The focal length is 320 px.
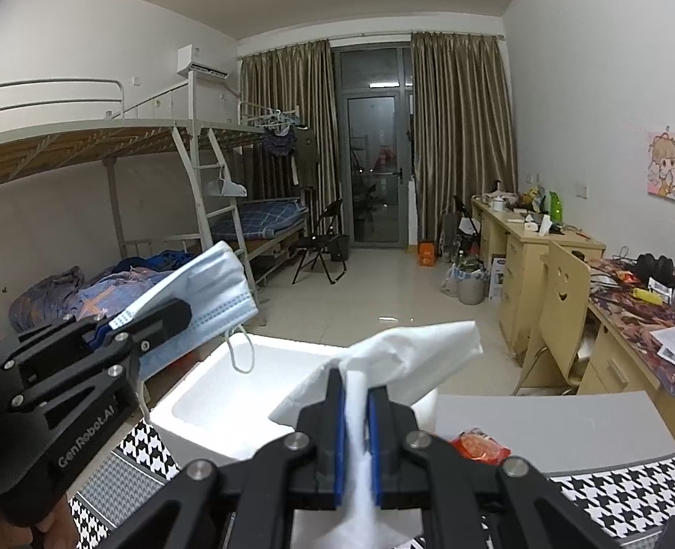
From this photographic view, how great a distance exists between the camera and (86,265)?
1861 millimetres

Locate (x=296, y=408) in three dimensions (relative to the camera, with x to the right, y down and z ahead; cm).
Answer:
(-1.9, 6.0, 13.4)

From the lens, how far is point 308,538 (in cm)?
7.6

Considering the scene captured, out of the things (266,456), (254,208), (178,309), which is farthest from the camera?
(254,208)

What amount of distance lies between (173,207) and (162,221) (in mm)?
215

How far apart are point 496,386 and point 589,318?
31.96 inches

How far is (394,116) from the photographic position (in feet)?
11.42

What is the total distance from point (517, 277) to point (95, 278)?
2846mm

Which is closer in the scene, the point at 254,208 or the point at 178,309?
the point at 178,309

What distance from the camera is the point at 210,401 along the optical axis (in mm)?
324

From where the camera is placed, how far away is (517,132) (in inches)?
114.54

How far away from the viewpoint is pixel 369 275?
316.5cm

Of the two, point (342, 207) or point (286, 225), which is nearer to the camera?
point (286, 225)

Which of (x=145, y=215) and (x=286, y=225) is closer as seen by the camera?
(x=145, y=215)

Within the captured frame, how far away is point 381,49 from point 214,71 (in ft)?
6.58

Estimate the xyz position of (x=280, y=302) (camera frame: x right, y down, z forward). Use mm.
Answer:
(-490, 238, 2687)

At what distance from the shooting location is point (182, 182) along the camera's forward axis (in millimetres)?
2884

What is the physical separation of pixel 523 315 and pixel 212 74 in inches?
151.39

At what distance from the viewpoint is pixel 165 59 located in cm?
233.3

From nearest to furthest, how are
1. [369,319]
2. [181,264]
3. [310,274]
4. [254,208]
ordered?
1. [181,264]
2. [369,319]
3. [310,274]
4. [254,208]

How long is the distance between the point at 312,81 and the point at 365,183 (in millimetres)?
1470

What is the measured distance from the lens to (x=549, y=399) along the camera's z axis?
1.381ft

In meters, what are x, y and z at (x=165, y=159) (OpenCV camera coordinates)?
(-1.674, -1.141, 2.629)
